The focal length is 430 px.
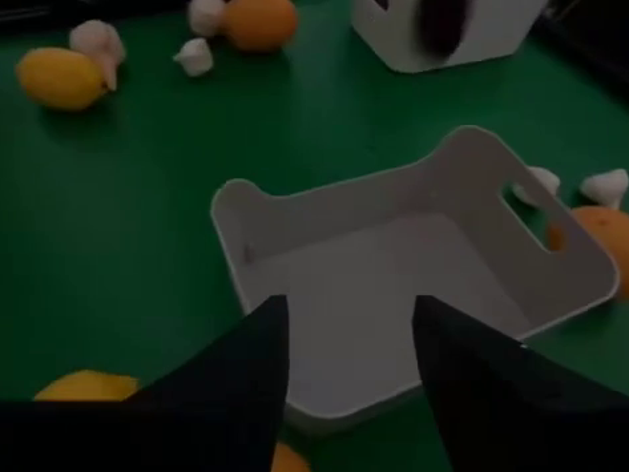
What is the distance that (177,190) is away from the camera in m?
0.339

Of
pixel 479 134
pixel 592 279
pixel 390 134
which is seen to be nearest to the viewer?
pixel 592 279

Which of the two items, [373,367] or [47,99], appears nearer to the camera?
[373,367]

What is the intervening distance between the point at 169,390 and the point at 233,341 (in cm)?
1.9

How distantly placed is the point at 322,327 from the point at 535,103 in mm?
355

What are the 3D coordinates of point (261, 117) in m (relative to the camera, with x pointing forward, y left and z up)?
(0.401, 0.049, 0.110)

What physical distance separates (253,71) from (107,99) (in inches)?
5.63

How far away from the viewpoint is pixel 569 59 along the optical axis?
515 millimetres

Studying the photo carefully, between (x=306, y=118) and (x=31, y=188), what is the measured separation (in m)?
0.235

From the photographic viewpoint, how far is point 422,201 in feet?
1.091

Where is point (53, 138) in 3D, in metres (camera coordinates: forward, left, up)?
(0.360, 0.219, 0.081)

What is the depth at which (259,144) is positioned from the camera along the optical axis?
379 millimetres

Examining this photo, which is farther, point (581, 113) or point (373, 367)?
point (581, 113)

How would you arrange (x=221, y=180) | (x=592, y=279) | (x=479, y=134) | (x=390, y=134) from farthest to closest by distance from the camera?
1. (x=390, y=134)
2. (x=221, y=180)
3. (x=479, y=134)
4. (x=592, y=279)

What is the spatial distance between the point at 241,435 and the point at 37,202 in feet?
1.075

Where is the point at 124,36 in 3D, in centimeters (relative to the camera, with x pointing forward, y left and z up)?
(45.8, 20.3, 21.3)

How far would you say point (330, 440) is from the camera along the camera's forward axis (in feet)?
0.787

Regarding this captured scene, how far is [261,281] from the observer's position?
0.956ft

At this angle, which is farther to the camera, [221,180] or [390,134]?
[390,134]

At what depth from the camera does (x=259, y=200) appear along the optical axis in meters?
0.261

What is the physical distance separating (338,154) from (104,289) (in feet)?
0.704

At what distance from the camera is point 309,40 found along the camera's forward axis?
488mm

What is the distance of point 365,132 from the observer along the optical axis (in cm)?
40.2
